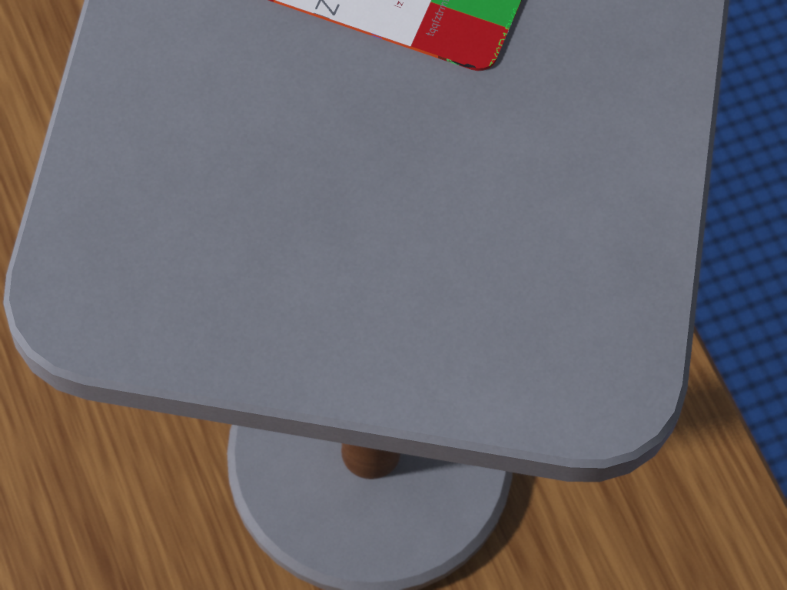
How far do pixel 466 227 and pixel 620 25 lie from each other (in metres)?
0.047

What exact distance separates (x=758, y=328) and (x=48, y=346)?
112.0 centimetres

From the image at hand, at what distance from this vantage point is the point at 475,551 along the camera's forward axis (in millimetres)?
506

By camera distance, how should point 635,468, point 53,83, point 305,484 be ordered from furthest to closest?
point 53,83
point 305,484
point 635,468

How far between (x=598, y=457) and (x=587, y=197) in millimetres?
45

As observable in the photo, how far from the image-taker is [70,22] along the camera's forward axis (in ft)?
1.891

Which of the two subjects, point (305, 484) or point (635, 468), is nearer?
point (635, 468)

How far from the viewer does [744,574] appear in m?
0.510

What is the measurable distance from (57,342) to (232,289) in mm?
28

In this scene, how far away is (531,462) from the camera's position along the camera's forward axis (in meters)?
0.296

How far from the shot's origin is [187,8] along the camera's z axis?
12.90 inches

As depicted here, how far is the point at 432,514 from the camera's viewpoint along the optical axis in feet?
1.658

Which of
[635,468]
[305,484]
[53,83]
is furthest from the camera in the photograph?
[53,83]

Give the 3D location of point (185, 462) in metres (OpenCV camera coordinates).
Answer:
(-0.055, 0.044, 0.517)

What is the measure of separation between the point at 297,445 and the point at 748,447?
12.1cm

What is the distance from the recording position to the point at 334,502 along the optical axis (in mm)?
506

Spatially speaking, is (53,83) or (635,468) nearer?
(635,468)

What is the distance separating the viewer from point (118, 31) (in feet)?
1.067

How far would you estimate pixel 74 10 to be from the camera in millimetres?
578

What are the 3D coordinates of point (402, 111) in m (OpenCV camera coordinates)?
(0.001, -0.030, 0.321)

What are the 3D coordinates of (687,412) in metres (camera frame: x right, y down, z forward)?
(0.079, 0.032, 0.530)

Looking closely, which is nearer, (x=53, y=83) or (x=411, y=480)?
(x=411, y=480)
